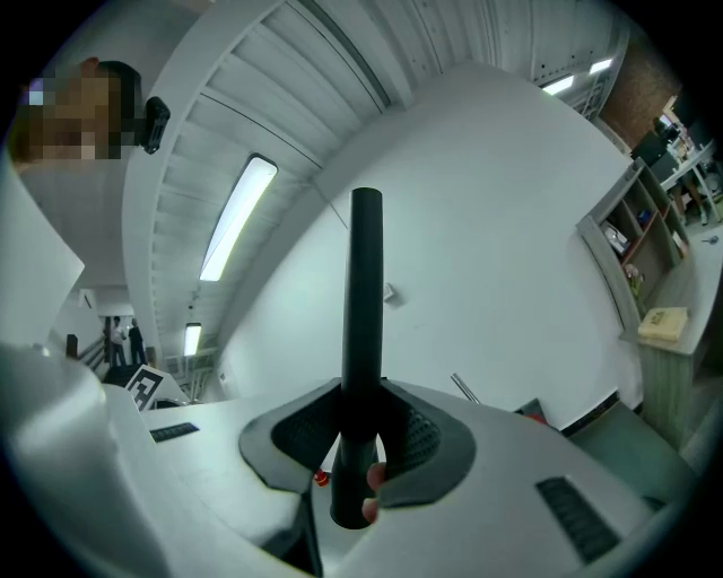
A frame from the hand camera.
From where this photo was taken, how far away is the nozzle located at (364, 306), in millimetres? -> Roughly 91 millimetres.
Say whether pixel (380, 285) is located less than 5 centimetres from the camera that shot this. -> No.
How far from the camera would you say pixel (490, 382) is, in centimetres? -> Roughly 70.7 centimetres.
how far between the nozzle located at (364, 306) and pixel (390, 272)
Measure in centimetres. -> Roughly 94.4 centimetres.
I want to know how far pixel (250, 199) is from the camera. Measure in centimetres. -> Roughly 92.5 centimetres.
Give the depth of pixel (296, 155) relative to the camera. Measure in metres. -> Roughly 1.126 metres.
